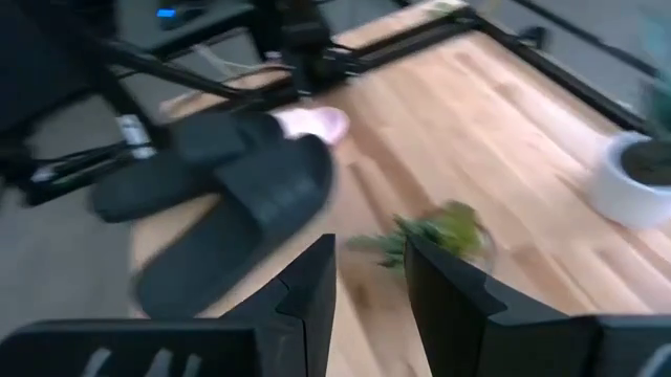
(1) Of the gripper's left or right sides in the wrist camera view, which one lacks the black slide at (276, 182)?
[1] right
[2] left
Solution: [1] right
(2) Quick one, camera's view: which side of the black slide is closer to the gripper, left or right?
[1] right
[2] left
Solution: [1] right
